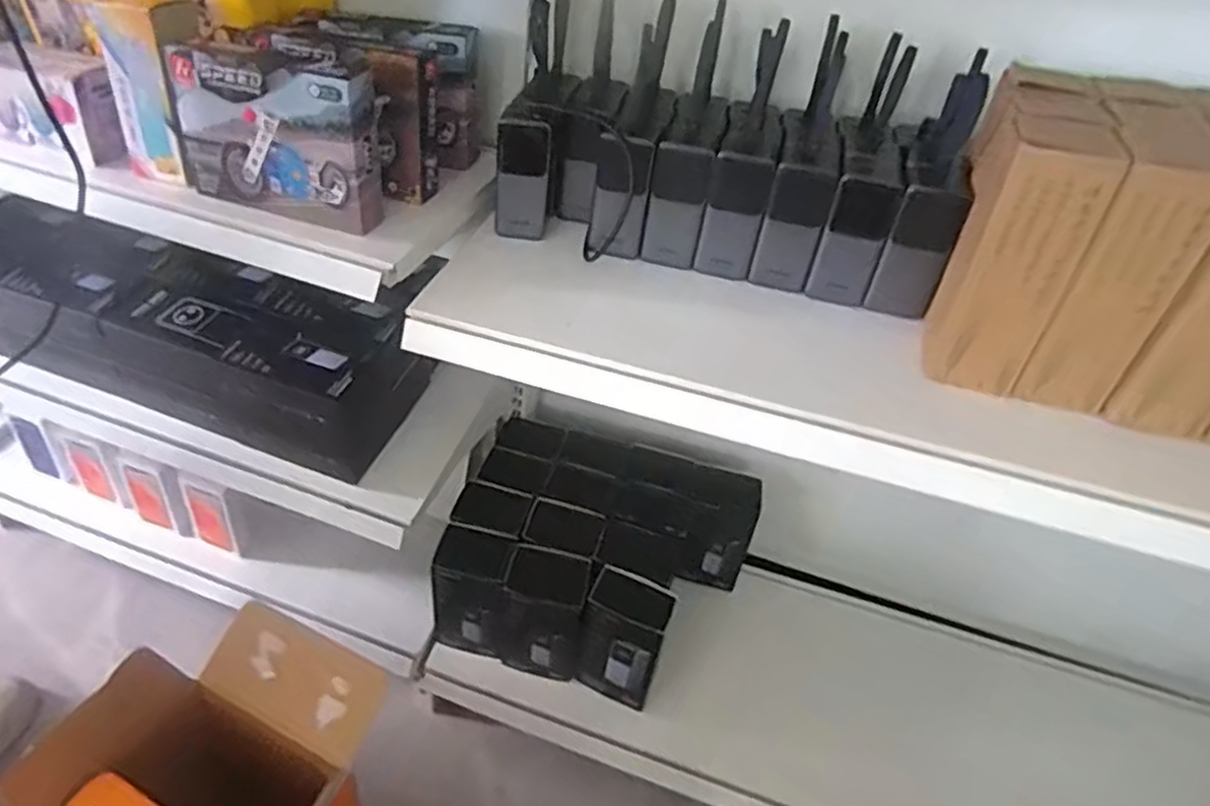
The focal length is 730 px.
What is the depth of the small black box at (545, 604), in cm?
97.0
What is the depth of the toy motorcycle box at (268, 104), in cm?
69.8
